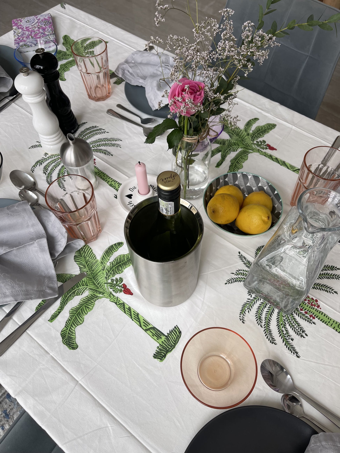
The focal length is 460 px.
The camera sees the patterned ceramic bowl at 245,189 at a depth of eighty-eight centimetres.
The real-world distance between the bowl of lemons at 243,203 and the pink glass saucer at 218,368 is approximately thirty centimetres.
The span of the bowl of lemons at 243,203 from edge to edge is fourteen centimetres.
